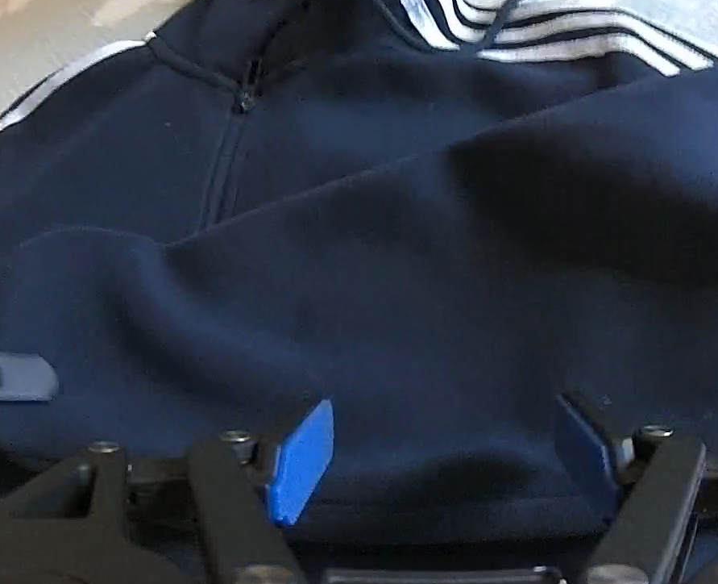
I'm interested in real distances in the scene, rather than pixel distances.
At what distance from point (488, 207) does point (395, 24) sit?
0.14 m

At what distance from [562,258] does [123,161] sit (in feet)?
0.77

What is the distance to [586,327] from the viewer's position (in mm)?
176

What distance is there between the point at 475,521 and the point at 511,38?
0.820 ft

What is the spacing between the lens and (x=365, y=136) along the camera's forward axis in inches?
10.53

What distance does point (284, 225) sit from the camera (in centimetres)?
21.7

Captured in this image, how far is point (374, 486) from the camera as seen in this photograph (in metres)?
0.17

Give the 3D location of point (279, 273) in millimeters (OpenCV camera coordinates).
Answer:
(-28, -6, 212)

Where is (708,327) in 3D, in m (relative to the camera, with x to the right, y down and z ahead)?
(0.105, 0.012, 0.160)

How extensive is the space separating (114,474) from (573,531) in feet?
0.37

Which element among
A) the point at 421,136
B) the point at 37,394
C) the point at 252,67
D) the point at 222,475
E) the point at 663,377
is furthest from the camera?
the point at 252,67

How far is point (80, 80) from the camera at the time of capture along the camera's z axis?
34.6 centimetres

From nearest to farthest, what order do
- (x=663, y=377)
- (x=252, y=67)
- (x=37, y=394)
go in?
(x=663, y=377) → (x=37, y=394) → (x=252, y=67)

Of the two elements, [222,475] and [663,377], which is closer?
[222,475]

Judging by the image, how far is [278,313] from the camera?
0.20m

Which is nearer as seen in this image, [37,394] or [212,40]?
[37,394]

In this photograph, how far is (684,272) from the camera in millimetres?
172

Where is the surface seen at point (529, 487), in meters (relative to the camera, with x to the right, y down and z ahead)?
(0.045, 0.053, 0.152)

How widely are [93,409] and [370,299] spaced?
0.10m

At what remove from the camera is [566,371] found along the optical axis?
0.17 m

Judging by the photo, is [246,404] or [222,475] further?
[246,404]

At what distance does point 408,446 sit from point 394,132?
0.15 metres

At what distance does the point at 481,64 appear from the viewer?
0.27 m
